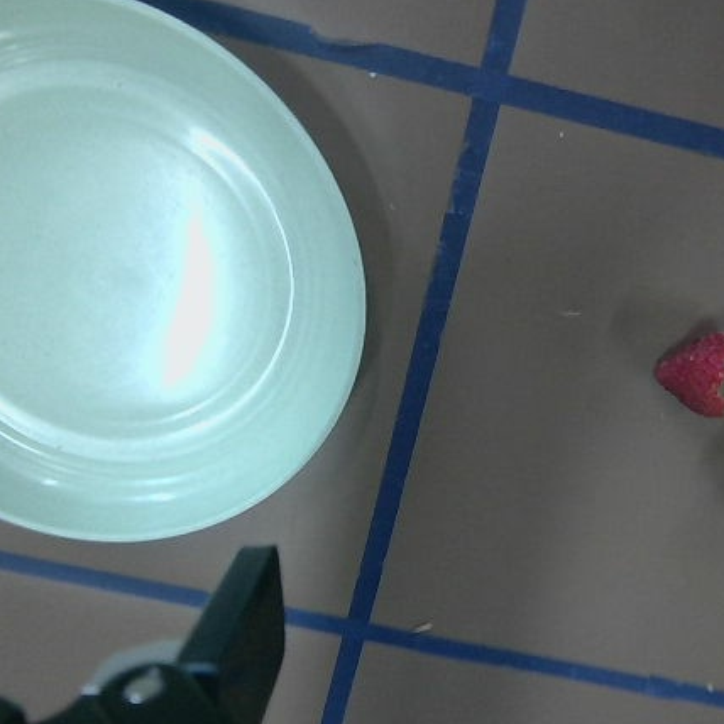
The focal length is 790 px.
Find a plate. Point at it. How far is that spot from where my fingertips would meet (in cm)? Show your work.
Where the fingertips would meet: at (516, 561), depth ~ 15.9 cm
Plate: at (136, 274), depth ~ 28.9 cm
Forward = object depth - fingertip depth = 28.9 - 15.9 = 13.0 cm
Right of the fingertips ~ -13.0 cm
Down from the fingertips ~ -7.3 cm
Straight-line distance = sqrt(forward**2 + right**2 + down**2) = sqrt(13.0**2 + (-13.0)**2 + (-7.3)**2) = 19.8 cm
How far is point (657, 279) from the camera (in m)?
0.298
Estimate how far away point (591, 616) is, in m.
0.354
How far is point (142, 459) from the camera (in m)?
0.312
